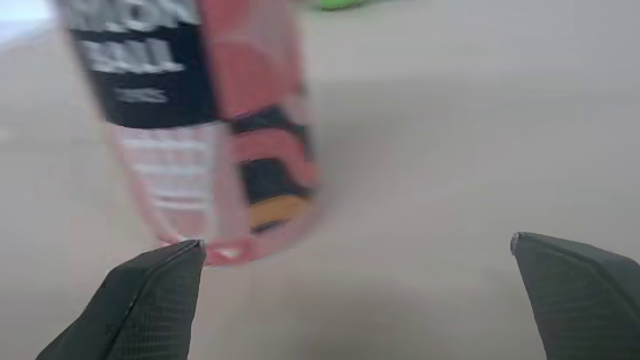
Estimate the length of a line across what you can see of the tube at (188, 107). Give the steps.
True size ~ 6.4 cm
Edge pixels: (104, 118), (305, 93)
Size in the image = sqrt((305 - 104)**2 + (118 - 93)**2) = 203 px
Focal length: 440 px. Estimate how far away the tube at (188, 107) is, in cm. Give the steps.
Distance = focal length * true size / size in the image = 440 * 6.4 / 203 = 13.9 cm
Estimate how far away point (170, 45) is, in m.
0.115
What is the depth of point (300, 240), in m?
0.168
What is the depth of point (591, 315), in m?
0.072
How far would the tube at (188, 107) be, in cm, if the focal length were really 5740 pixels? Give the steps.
Distance = focal length * true size / size in the image = 5740 * 6.4 / 203 = 181.0 cm
